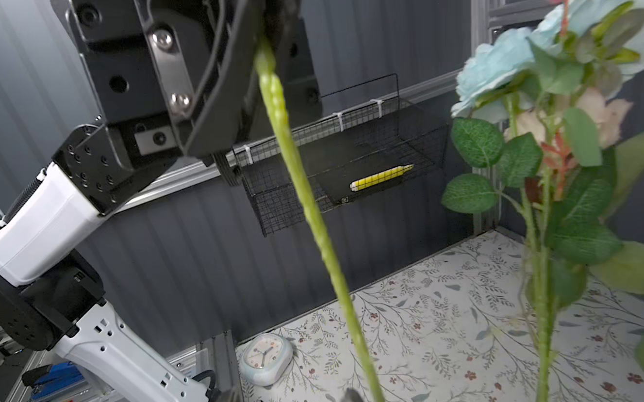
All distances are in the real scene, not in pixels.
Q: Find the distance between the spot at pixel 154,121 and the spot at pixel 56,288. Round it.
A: approx 13in
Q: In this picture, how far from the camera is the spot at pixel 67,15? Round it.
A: The spot at pixel 67,15 sits about 5in away.
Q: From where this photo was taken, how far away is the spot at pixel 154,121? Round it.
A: Close to 6in.
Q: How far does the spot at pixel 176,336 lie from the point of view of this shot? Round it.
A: I'd estimate 28in.
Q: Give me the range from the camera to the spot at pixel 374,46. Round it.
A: The depth is 27in.
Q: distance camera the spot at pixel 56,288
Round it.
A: About 13in from the camera.
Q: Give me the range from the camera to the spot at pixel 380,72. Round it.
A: I'd estimate 28in.
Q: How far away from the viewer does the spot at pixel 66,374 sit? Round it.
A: Estimated at 28in.
